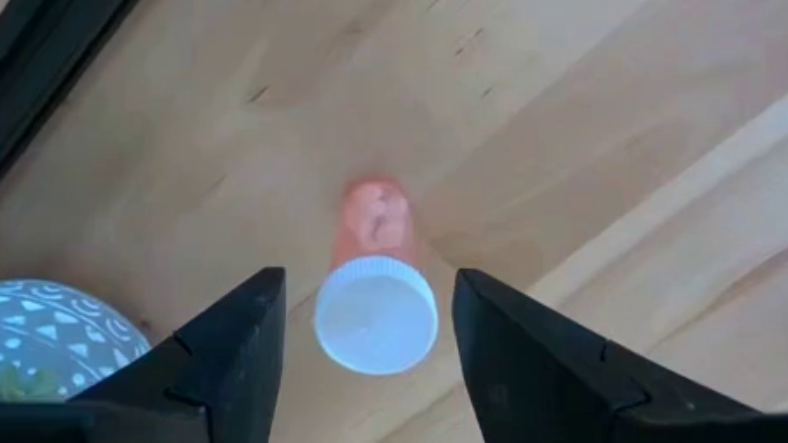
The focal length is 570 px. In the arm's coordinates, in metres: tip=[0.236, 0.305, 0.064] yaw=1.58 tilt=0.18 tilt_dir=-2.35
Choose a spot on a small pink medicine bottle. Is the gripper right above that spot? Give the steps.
Small pink medicine bottle: pixel (375, 320)
Spot straight below the gripper: (372, 290)
Error right in the picture ≈ 0.000 m
Error up in the picture ≈ -0.006 m
Picture right, in the arm's axes = (cos(yaw), sin(yaw)) = (cos(1.58), sin(1.58)) = (-0.009, 1.000)
Picture up, in the arm's axes = (-sin(yaw), cos(yaw)) = (-1.000, -0.009)
Move = error right × picture right + error up × picture up = 0.000 × (-0.009, 1.000) + (-0.006) × (-1.000, -0.009) = (0.006, 0.000) m
New position = tip + move = (0.236, 0.305) + (0.006, 0.000) = (0.242, 0.305) m
Length of the move = √(0.006² + 0.000²) = 0.006 m
Lined up (within 0.02 m)? 0.006 < 0.02, so yes
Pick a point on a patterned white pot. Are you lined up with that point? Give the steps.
Patterned white pot: pixel (30, 325)
Spot straight below the gripper: (372, 290)
Error right in the picture ≈ -0.095 m
Error up in the picture ≈ -0.024 m
Picture right, in the arm's axes = (cos(yaw), sin(yaw)) = (cos(1.58), sin(1.58)) = (-0.009, 1.000)
Picture up, in the arm's axes = (-sin(yaw), cos(yaw)) = (-1.000, -0.009)
Move = error right × picture right + error up × picture up = -0.095 × (-0.009, 1.000) + (-0.024) × (-1.000, -0.009) = (0.025, -0.095) m
New position = tip + move = (0.236, 0.305) + (0.025, -0.095) = (0.261, 0.210) m
Length of the move = √(0.025² + (-0.095)²) = 0.098 m
Lined up (within 0.02 m)? 0.098 ≥ 0.02, so no
